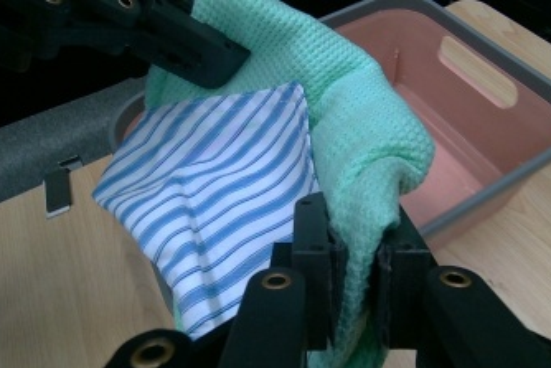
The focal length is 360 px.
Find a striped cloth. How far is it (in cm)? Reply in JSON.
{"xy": [208, 175], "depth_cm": 13.9}
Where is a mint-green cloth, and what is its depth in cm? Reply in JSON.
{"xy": [372, 144], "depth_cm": 9.3}
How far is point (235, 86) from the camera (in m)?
0.14
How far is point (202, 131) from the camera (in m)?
0.14
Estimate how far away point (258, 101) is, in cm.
14.0
